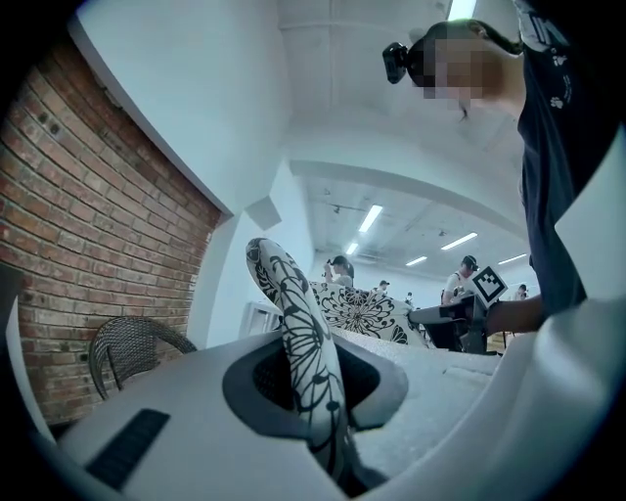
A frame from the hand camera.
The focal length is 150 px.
**Question:** whats closer to the camera the spot at (371,321) or the cushion seen at (302,351)
A. the cushion seen at (302,351) B. the spot at (371,321)
**Answer:** A

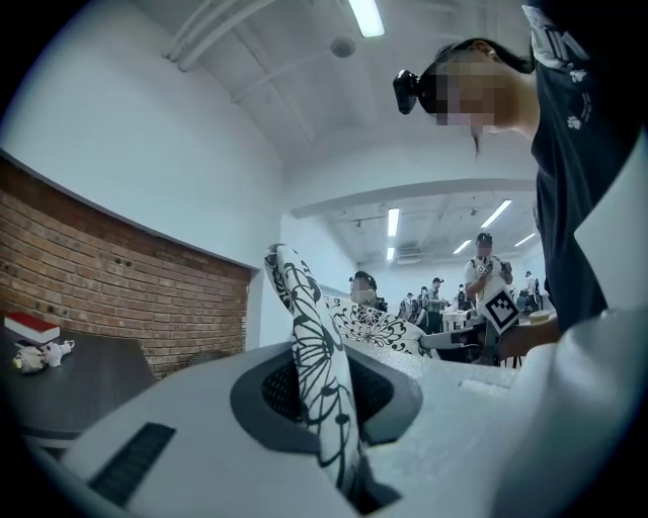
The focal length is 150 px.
**Question:** whats closer to the camera the spot at (336,216) or the spot at (310,342)
A. the spot at (336,216) B. the spot at (310,342)
**Answer:** B

